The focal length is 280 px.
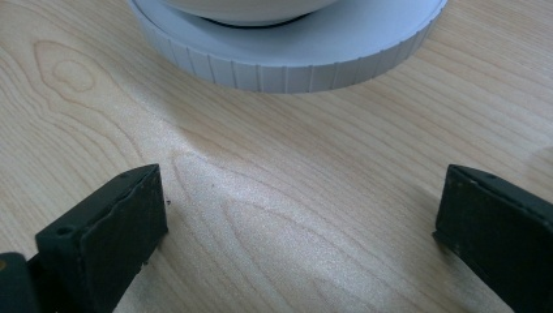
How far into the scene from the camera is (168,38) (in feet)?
0.382

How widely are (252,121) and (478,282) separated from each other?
0.306ft

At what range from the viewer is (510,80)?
123 mm

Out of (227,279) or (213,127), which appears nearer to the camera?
(227,279)

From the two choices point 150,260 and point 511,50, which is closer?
point 150,260

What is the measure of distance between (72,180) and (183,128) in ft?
0.143

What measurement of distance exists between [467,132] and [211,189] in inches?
3.99

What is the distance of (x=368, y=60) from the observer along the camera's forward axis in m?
0.113

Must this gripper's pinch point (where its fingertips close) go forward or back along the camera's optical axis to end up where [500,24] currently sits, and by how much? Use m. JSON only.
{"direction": "forward", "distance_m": 0.028}

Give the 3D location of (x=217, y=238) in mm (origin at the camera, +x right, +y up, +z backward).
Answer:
(-19, -27, -93)

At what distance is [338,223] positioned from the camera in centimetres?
9.5

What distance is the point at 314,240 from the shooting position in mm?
93

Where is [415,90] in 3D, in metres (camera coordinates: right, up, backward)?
(0.060, 0.028, -0.121)

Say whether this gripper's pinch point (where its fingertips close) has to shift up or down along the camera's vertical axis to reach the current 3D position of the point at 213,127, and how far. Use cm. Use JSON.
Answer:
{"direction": "up", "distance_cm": 1.8}

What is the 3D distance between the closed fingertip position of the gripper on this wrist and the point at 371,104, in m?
0.042

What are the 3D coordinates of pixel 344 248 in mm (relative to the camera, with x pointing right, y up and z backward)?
(22, -30, -92)

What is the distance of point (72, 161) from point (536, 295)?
0.141 meters

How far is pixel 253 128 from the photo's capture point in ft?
0.370

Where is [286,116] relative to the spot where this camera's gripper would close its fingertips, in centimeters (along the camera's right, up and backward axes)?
(-0.5, 2.3, -0.3)

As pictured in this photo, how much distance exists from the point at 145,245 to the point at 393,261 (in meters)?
0.074

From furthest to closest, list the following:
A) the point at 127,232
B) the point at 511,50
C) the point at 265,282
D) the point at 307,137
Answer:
the point at 511,50 > the point at 307,137 > the point at 265,282 > the point at 127,232

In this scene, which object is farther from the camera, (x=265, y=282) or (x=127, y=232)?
(x=265, y=282)

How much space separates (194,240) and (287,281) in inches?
1.28

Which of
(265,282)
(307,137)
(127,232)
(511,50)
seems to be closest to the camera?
(127,232)

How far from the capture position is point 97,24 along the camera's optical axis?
0.464 ft

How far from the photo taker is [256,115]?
115 mm

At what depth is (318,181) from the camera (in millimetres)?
102
